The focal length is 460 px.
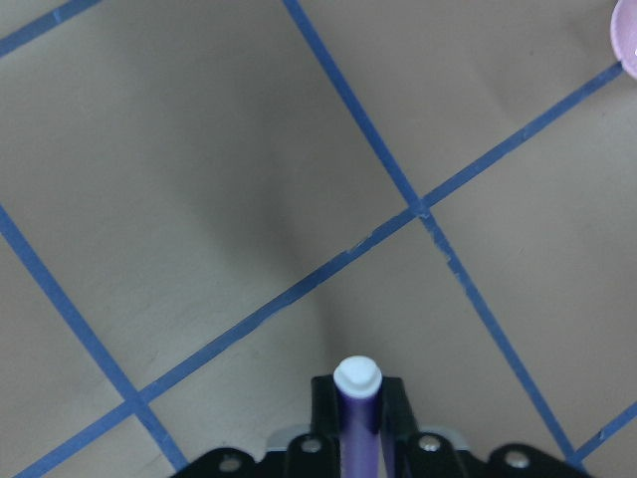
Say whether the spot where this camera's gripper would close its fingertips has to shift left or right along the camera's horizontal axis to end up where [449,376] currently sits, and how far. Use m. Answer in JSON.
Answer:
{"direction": "right", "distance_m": 0.085}

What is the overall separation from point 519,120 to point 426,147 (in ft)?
0.263

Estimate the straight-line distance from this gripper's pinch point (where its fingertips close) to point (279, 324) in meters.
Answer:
0.174

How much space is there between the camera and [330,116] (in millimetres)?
336

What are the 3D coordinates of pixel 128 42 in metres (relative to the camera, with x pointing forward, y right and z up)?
(0.311, -0.130, 0.134)

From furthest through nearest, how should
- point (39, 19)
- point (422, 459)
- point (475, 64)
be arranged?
1. point (475, 64)
2. point (39, 19)
3. point (422, 459)

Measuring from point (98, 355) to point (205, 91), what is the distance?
7.61 inches

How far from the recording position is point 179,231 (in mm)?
317

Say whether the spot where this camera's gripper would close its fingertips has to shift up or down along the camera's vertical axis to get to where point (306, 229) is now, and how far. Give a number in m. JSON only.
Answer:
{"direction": "up", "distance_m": 0.066}

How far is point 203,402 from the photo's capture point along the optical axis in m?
0.320

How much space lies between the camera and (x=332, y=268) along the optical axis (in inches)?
13.22

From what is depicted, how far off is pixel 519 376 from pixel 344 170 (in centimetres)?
21.1

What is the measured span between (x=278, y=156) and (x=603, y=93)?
0.271 meters

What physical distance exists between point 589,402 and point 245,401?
276 mm

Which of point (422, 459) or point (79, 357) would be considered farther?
point (79, 357)

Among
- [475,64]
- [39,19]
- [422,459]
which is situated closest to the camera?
[422,459]

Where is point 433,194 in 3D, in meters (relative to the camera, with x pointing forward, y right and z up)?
(0.349, 0.085, 0.035)

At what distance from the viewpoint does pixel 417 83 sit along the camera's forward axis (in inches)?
13.66

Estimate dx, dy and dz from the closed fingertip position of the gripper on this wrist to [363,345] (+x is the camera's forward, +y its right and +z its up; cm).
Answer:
(18.0, 1.9, -1.9)

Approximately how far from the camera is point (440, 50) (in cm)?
35.0

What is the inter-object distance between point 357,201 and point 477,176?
0.318 ft

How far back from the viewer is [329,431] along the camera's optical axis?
0.124 m

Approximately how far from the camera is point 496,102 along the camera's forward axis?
35.8 cm

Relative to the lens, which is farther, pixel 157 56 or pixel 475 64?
pixel 475 64

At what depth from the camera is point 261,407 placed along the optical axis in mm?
327

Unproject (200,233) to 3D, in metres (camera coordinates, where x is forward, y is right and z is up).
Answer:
(0.320, -0.084, 0.005)

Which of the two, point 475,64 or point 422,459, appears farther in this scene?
point 475,64
